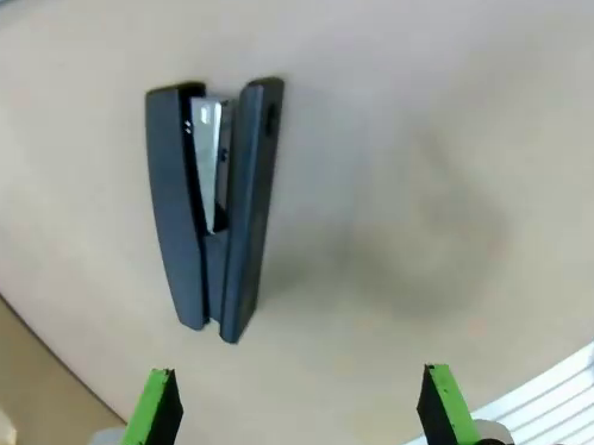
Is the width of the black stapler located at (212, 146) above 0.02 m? Yes.
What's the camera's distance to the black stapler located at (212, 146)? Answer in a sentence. The estimated depth of the black stapler located at (212, 146) from the camera is 17.4 cm.
